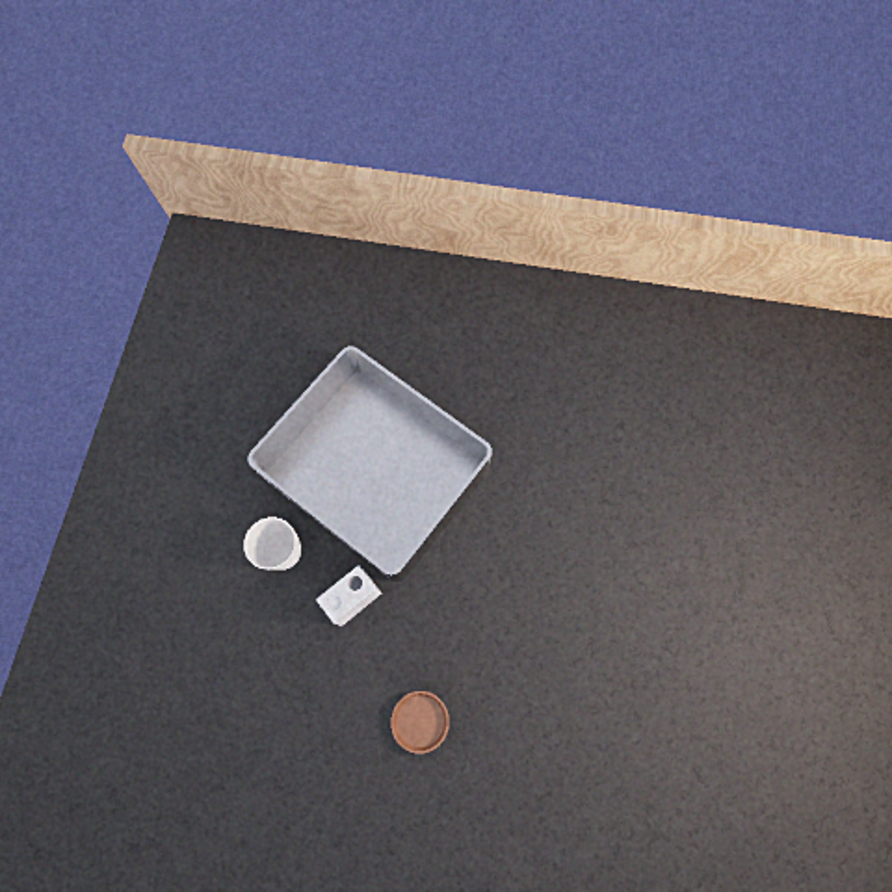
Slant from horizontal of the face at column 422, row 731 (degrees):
0°
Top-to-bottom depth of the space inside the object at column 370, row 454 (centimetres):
7.0 centimetres
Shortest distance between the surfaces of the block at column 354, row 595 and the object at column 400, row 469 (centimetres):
1.2 centimetres
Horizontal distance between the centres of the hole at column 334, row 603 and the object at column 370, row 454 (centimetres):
17.9 centimetres
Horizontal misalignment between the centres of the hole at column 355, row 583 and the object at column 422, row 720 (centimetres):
17.3 centimetres
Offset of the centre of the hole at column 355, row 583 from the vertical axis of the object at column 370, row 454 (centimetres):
15.3 centimetres
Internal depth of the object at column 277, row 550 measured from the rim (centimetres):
5.7 centimetres
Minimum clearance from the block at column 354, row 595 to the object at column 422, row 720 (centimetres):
11.3 centimetres
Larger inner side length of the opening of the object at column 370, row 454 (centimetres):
22.7 centimetres
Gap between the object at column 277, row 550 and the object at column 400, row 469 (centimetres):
2.5 centimetres
